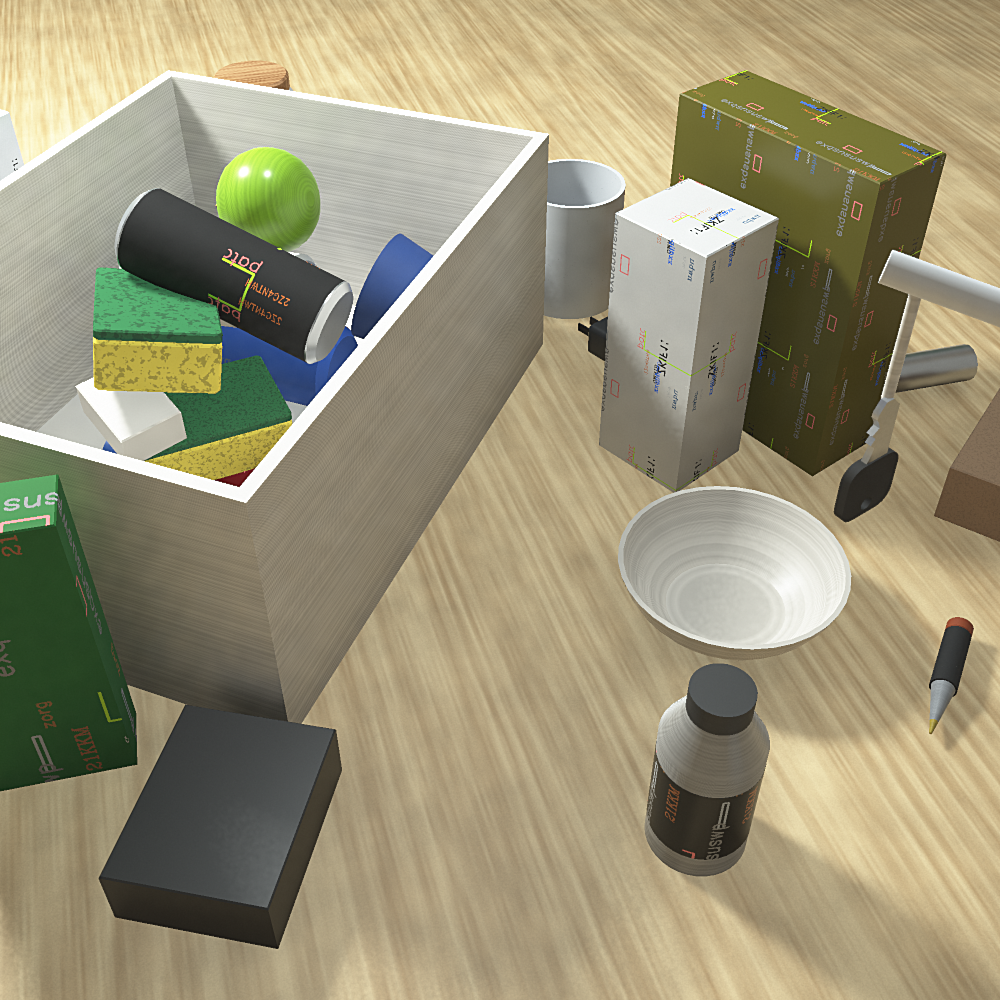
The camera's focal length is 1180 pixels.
The distance between the camera and the marker at (948, 667) comes out to 0.650 metres.
Between the bowl at (733, 572) and the box at (225, 826), the greater distance from the camera belongs to the bowl.
In camera coordinates, the point at (734, 565) has a depth of 0.724 metres.
distance from the box at (225, 826) to the point at (786, 226) is roughly 0.470 metres
The point at (295, 795) is at a depth of 0.563 metres.
The image puts the point at (786, 226) at a depth of 0.718 metres.
